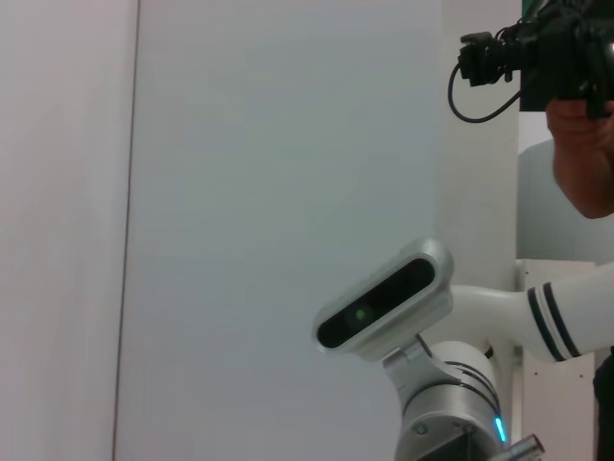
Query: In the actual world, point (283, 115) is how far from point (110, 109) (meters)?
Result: 0.218
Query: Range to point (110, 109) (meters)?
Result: 0.736
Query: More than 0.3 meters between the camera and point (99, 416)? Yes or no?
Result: yes
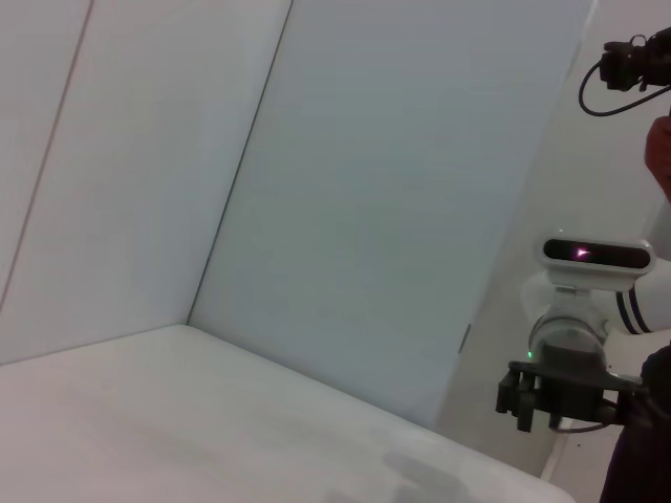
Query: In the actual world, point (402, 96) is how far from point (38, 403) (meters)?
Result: 0.607
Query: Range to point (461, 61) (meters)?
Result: 0.886
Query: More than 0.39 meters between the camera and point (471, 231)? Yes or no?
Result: yes
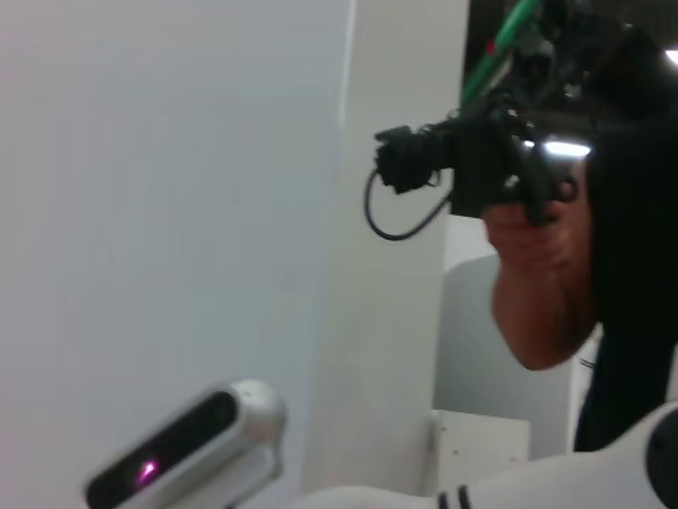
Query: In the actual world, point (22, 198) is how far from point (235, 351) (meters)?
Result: 0.239
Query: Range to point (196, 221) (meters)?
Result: 0.755
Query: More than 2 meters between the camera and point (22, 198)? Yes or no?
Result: no
